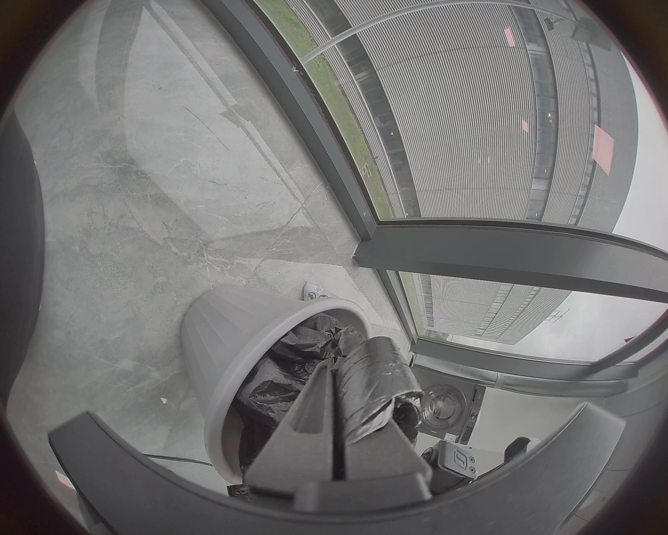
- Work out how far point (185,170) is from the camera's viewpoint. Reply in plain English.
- In this image, the depth of point (185,170) is roughly 21.6 cm.
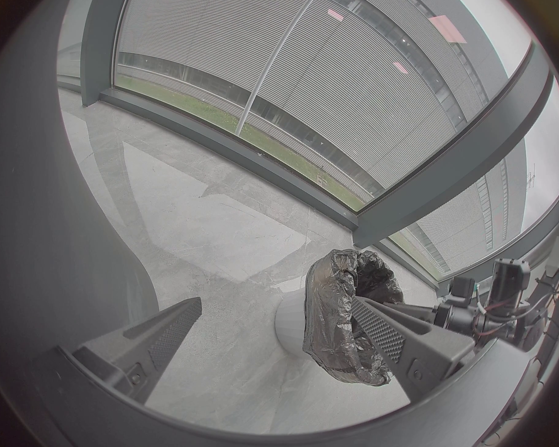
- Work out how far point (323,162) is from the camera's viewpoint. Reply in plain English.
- In this image, the depth of point (323,162) is roughly 59.8 cm.
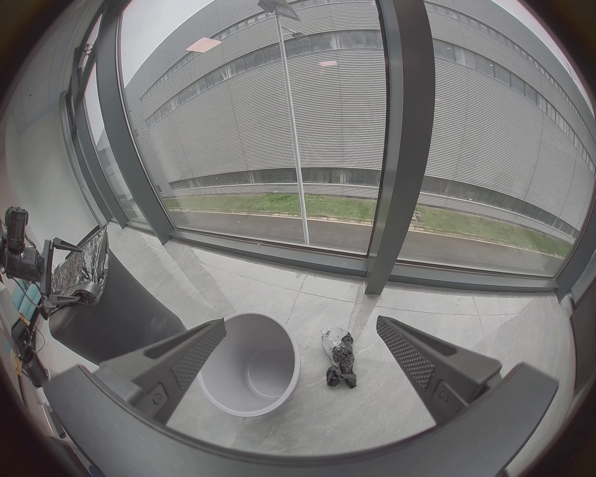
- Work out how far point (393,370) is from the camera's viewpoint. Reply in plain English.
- In this image, the depth of point (393,370) is roughly 37.3 cm.
